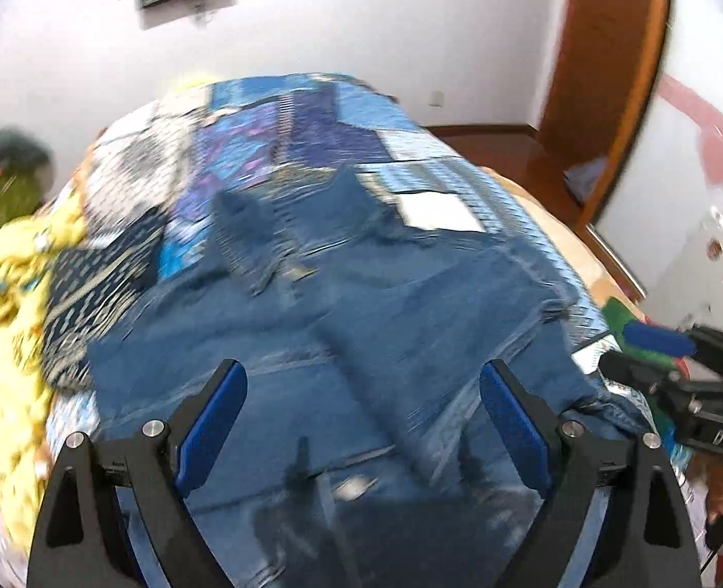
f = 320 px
- At what distance from the camera does the spot at pixel (596, 321) appear? Spell it out.
- Twenty-seven centimetres
- Please tell me the depth of the spot at pixel (325, 418) as seen from the camera. Spell it out.
- Twenty-one centimetres
- Which sits further from the lens, the spot at pixel (202, 518) or the spot at pixel (208, 133)?
- The spot at pixel (208, 133)
- Compare the depth of the spot at pixel (368, 429) and the spot at pixel (185, 288); which is closer to the camera?
- The spot at pixel (368, 429)
